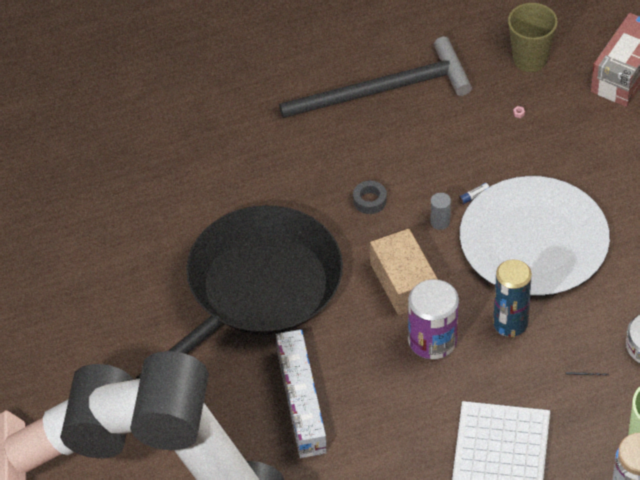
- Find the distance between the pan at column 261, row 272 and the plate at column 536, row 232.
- 1.4 ft
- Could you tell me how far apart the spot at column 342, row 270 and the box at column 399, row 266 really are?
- 0.3 ft
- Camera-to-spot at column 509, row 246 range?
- 12.5 ft
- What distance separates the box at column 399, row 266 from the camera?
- 12.2 ft
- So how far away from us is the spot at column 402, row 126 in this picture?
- 13.0 ft
